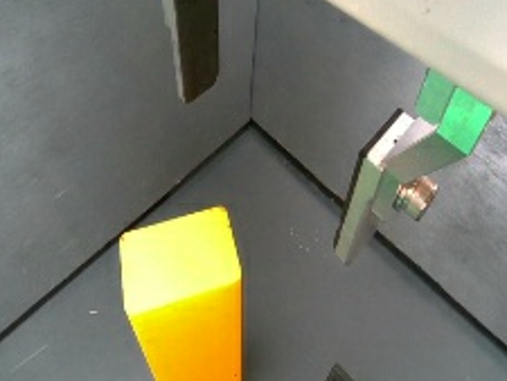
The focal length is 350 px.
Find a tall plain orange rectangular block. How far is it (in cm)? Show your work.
Position in the image: (183, 276)
Endpoints: (135, 334), (238, 312)
Span in pixels = sqrt((238 - 135)**2 + (334 - 312)**2) = 105 px
Physical span ~ 4.7 cm
Depth = focal length * physical span / span in pixels = 350 * 4.7 / 105 = 15.7 cm
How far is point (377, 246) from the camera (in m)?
0.34
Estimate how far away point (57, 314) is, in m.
0.30
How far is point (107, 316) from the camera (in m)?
0.30
